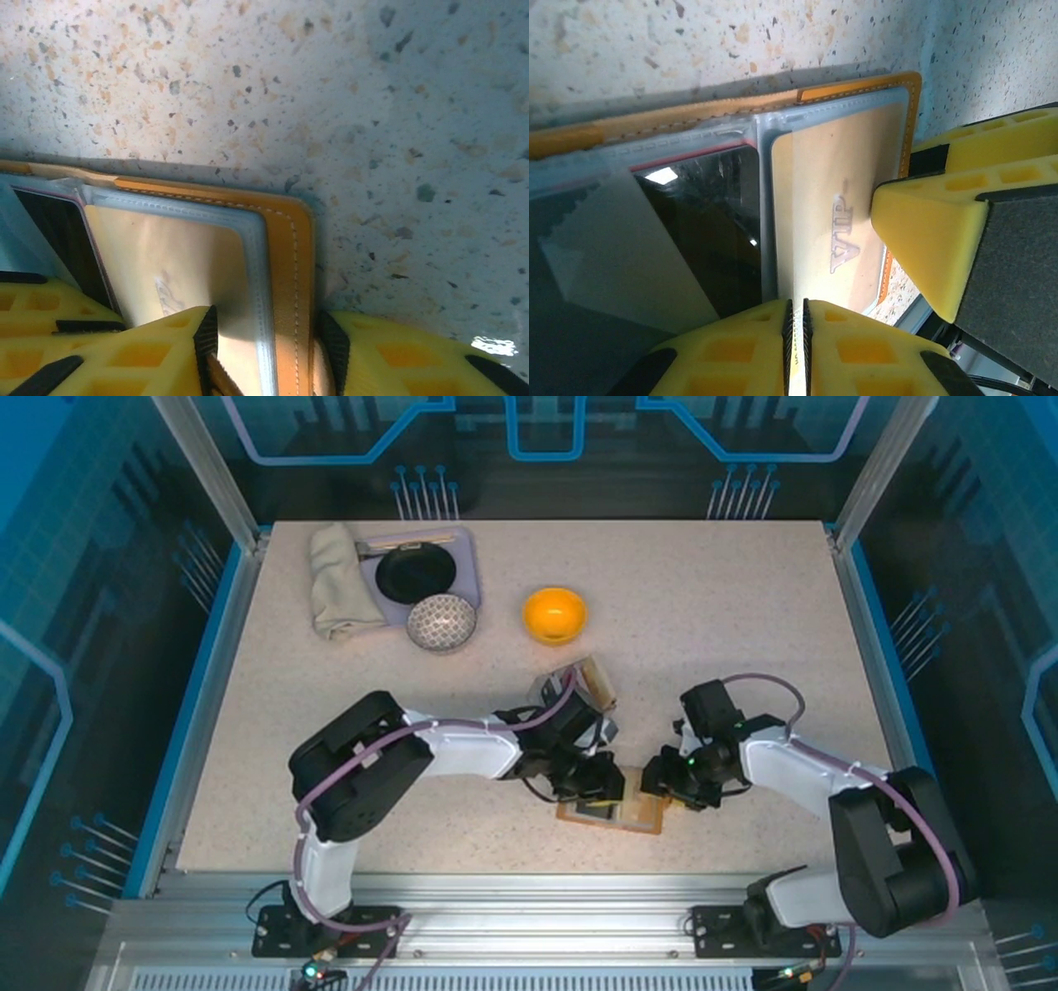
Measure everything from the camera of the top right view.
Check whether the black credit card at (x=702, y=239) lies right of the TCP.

no

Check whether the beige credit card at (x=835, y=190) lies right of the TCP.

yes

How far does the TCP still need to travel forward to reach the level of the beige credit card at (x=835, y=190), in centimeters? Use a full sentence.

Moving straight along its axis, the tool tip reaches the level of the beige credit card at (x=835, y=190) after 1.9 centimeters.

